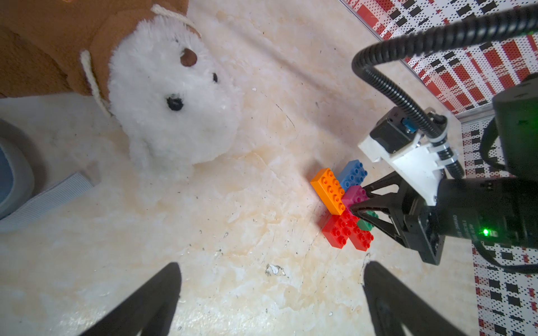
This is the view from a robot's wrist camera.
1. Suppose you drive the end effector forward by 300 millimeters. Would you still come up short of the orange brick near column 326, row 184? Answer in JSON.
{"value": false}
